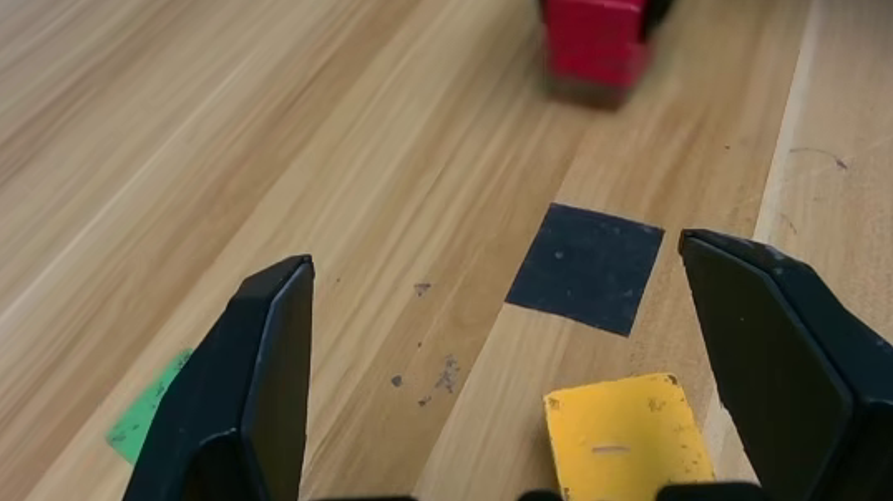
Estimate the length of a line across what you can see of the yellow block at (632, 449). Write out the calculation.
Actual size ≈ 4.1 cm
Edges: (554, 463), (703, 437)
Size in pixels = √((703 - 554)² + (463 - 437)²) = 151 px
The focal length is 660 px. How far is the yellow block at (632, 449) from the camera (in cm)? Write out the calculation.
Depth = focal length × actual size / size in pixels = 660 × 4.1 / 151 = 17.9 cm
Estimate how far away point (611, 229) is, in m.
0.275
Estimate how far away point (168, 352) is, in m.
0.276
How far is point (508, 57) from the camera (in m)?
0.358
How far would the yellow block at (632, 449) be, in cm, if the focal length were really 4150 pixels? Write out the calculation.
Depth = focal length × actual size / size in pixels = 4150 × 4.1 / 151 = 112.7 cm
